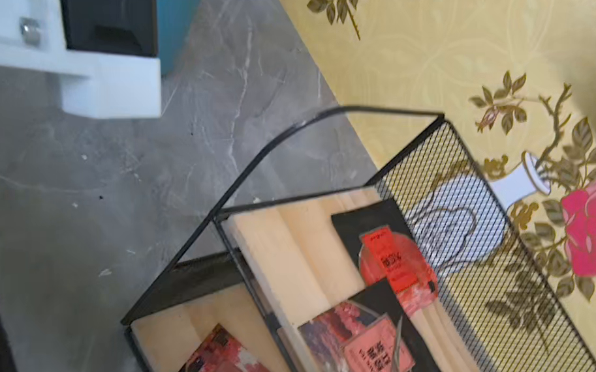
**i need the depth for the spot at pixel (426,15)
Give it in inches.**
approx. 26.5 inches

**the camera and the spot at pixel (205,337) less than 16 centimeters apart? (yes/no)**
no

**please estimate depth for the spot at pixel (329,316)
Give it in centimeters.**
approx. 26.3 centimeters

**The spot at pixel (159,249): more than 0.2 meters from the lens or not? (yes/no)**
yes

